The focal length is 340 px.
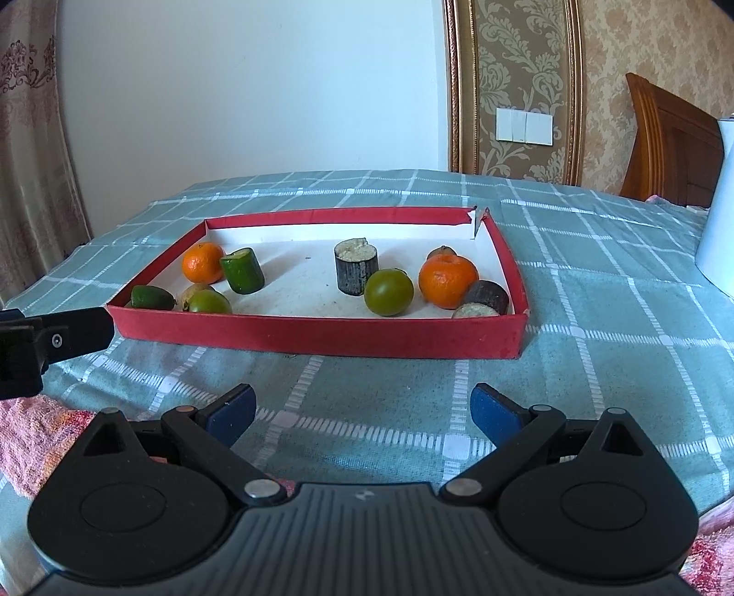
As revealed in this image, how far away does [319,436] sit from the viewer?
16.6cm

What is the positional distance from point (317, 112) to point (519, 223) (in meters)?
0.670

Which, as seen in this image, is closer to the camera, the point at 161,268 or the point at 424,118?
the point at 161,268

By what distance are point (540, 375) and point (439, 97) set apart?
851mm

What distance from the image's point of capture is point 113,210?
918mm

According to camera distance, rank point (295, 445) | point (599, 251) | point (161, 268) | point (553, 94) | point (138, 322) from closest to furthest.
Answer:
point (295, 445) → point (138, 322) → point (161, 268) → point (599, 251) → point (553, 94)

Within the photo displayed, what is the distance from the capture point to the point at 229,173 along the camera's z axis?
0.899 meters

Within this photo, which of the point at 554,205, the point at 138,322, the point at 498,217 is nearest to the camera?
the point at 138,322

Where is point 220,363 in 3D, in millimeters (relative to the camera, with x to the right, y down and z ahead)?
(-96, 39, 214)

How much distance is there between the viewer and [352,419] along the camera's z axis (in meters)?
0.174

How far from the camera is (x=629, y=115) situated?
28.90 inches

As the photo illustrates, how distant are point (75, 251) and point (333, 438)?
610mm

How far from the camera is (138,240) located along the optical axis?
1.452 ft

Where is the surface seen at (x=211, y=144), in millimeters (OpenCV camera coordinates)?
(-443, -468, 846)

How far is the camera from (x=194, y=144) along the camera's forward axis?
2.759ft

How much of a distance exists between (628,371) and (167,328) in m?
0.327

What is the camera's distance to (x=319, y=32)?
0.685 metres

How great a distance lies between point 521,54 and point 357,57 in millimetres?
433

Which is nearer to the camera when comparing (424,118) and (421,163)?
(424,118)

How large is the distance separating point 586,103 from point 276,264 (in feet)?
3.370

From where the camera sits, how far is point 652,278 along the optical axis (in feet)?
0.898

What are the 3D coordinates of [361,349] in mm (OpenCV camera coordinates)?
(-1, 26, 207)

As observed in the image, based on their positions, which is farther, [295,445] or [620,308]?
[620,308]
